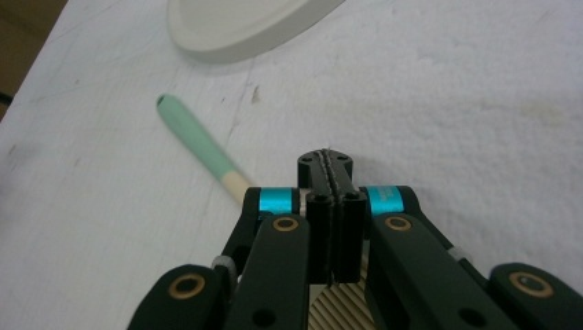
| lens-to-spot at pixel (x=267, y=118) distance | 14 cm |
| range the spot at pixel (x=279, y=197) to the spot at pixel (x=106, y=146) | 21 cm |
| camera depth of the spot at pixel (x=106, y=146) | 24 cm |
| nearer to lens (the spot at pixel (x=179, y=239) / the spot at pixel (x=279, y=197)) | the spot at pixel (x=279, y=197) |
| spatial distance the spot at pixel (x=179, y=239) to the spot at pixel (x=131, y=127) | 12 cm |
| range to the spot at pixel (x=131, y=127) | 22 cm |
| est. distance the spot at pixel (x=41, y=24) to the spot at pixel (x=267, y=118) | 213 cm |
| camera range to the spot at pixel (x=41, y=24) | 162 cm |
